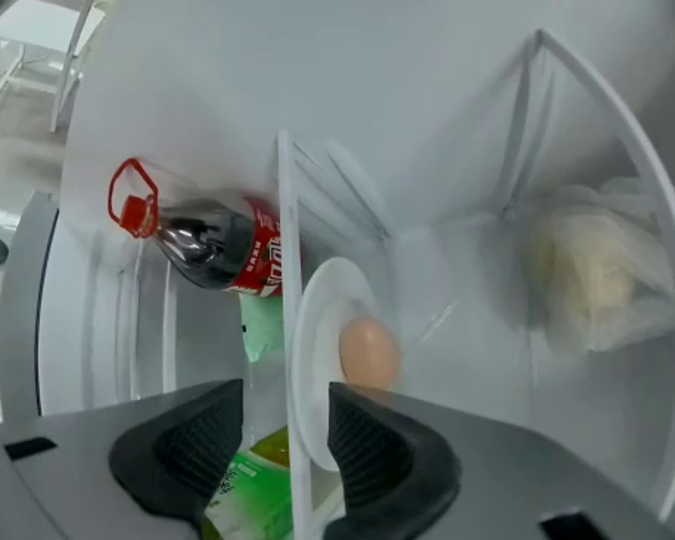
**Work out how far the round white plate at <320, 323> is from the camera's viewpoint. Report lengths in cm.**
13.5 cm

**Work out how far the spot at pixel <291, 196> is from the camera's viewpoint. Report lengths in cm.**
14.2 cm

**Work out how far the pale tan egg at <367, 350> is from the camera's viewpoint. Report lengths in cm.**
15.0 cm

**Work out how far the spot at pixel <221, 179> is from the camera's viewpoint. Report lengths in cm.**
19.0 cm

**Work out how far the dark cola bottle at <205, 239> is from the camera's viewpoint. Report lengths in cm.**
17.6 cm

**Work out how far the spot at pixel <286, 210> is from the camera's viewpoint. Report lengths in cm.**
13.6 cm

